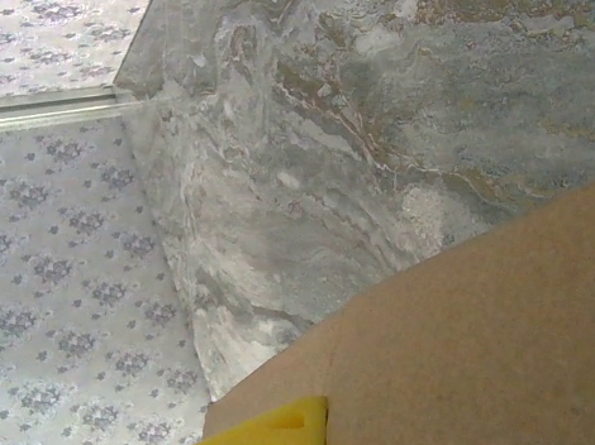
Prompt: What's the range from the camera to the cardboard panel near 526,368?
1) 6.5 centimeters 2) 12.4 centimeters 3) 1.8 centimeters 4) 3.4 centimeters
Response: 1

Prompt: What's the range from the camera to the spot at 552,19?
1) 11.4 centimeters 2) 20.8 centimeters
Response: 2

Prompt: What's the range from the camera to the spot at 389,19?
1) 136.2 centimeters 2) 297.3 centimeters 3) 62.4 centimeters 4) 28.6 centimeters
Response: 4

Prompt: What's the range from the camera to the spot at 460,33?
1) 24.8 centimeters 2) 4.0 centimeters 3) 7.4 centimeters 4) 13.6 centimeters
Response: 1

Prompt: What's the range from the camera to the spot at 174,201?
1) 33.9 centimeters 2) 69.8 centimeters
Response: 2

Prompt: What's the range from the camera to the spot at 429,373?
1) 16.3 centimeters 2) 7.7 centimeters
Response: 2

